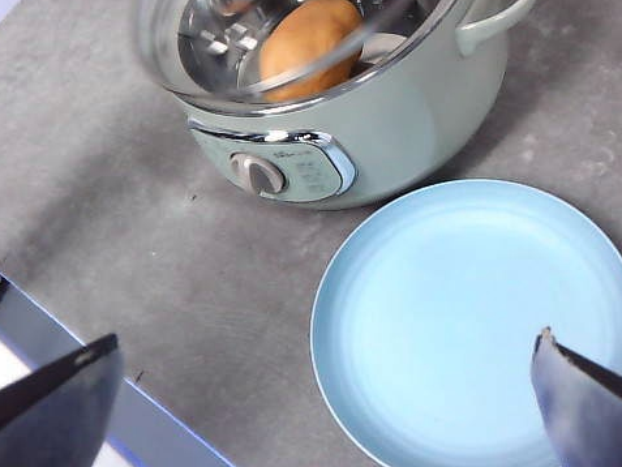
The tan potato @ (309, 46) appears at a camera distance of 0.408 meters.
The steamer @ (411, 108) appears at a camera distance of 0.361 meters.
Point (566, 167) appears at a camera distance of 0.407 meters.
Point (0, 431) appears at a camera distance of 0.088 meters.
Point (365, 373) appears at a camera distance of 0.388 meters.
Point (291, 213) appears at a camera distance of 0.479 meters.
